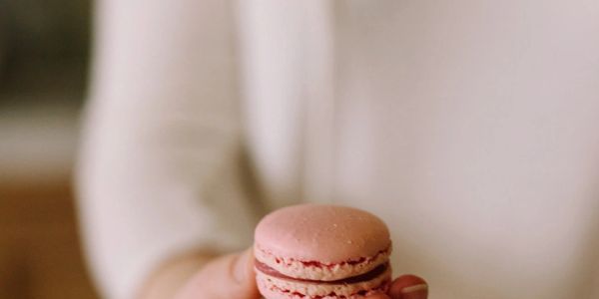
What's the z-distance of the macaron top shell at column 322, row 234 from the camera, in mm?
Depth: 362 mm.
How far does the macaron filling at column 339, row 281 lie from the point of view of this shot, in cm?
It's 35.8 cm away.
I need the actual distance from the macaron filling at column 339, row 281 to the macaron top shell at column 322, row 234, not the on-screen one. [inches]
I get 0.6 in.
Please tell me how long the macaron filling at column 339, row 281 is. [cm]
4.2 cm or so.
